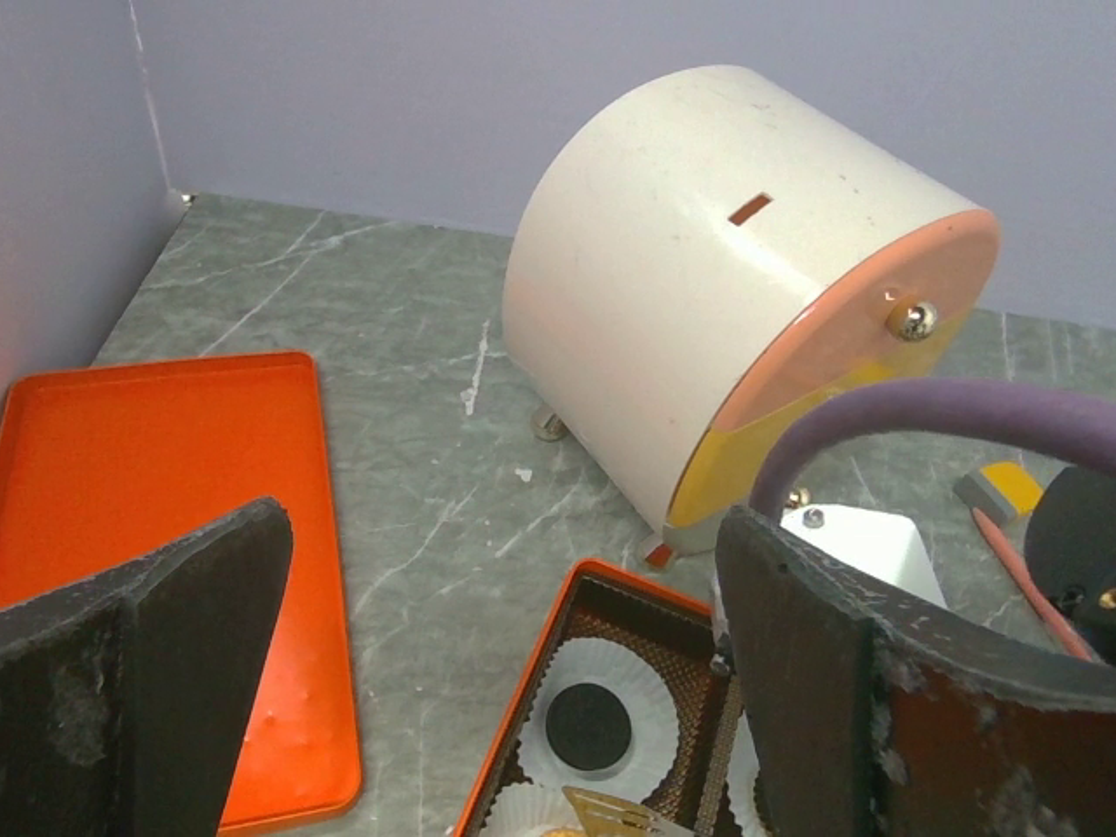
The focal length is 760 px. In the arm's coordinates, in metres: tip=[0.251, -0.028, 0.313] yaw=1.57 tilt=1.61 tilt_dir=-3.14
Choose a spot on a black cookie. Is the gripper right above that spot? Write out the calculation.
Black cookie: pixel (590, 728)
Going straight down, the gripper lands: below the image
Error right in the image: about 0.082 m
Error up in the image: about 0.063 m
Image right, in the arm's axes = (cos(yaw), sin(yaw)) = (cos(1.57), sin(1.57)) = (0.001, 1.000)
Image up, in the arm's axes = (-sin(yaw), cos(yaw)) = (-1.000, 0.001)
Move = error right * image right + error up * image up = 0.082 * (0.001, 1.000) + 0.063 * (-1.000, 0.001) = (-0.063, 0.082) m
Goal = tip + move = (0.251, -0.028) + (-0.063, 0.082) = (0.188, 0.054) m
Distance to move = sqrt((-0.063)^2 + 0.082^2) = 0.103 m
Lined up (within 0.02 m)? 0.103 >= 0.02, so no
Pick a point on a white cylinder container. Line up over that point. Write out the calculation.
White cylinder container: pixel (719, 278)
Going straight down, the gripper lands: below the image
Error right in the image: about 0.103 m
Error up in the image: about 0.192 m
Image right, in the arm's axes = (cos(yaw), sin(yaw)) = (cos(1.57), sin(1.57)) = (0.001, 1.000)
Image up, in the arm's axes = (-sin(yaw), cos(yaw)) = (-1.000, 0.001)
Move = error right * image right + error up * image up = 0.103 * (0.001, 1.000) + 0.192 * (-1.000, 0.001) = (-0.192, 0.103) m
Goal = tip + move = (0.251, -0.028) + (-0.192, 0.103) = (0.059, 0.075) m
Distance to move = sqrt((-0.192)^2 + 0.103^2) = 0.218 m
Already lined up (within 0.02 m)? 0.218 >= 0.02, so no
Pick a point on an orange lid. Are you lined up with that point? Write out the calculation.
Orange lid: pixel (163, 508)
Going straight down, the gripper lands: below the image
Error right in the image: about -0.187 m
Error up in the image: about 0.189 m
Image right, in the arm's axes = (cos(yaw), sin(yaw)) = (cos(1.57), sin(1.57)) = (0.001, 1.000)
Image up, in the arm's axes = (-sin(yaw), cos(yaw)) = (-1.000, 0.001)
Move = error right * image right + error up * image up = -0.187 * (0.001, 1.000) + 0.189 * (-1.000, 0.001) = (-0.189, -0.187) m
Goal = tip + move = (0.251, -0.028) + (-0.189, -0.187) = (0.062, -0.215) m
Distance to move = sqrt((-0.189)^2 + (-0.187)^2) = 0.266 m
Lined up (within 0.02 m)? 0.266 >= 0.02, so no
